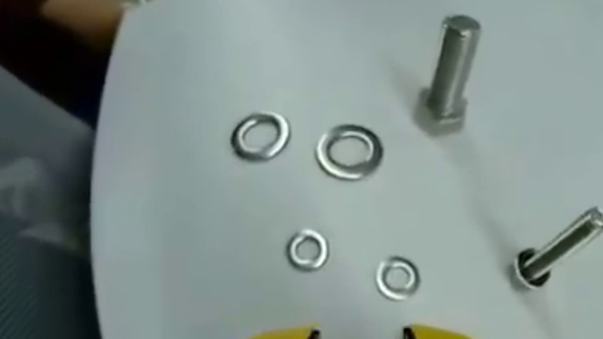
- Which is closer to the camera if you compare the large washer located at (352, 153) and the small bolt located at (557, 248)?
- The small bolt is nearer.
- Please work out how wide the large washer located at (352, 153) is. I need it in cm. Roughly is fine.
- 4 cm, roughly.
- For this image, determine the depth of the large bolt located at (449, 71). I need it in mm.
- It's about 154 mm away.
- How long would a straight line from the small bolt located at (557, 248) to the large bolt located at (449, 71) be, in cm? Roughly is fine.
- Around 10 cm.
